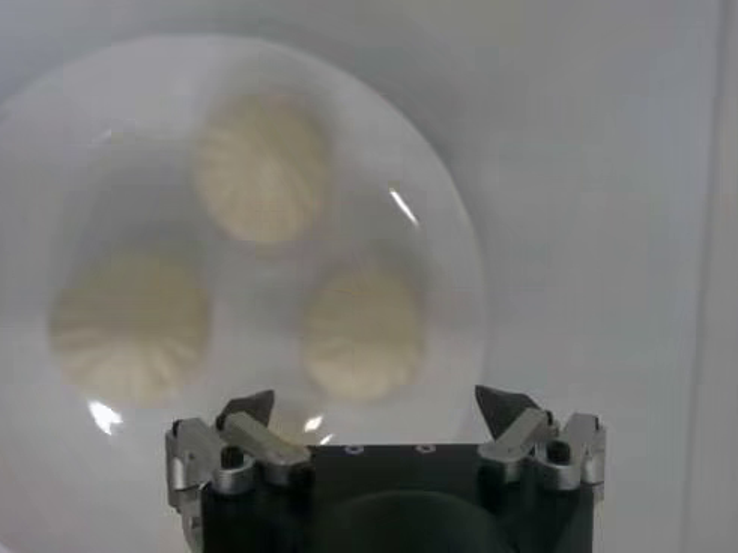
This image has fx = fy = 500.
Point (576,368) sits 0.386 m from the camera.
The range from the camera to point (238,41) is 0.272 m.
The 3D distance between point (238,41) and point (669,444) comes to 0.449 m.
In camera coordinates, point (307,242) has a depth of 0.306 m.
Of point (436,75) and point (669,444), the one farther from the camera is point (669,444).
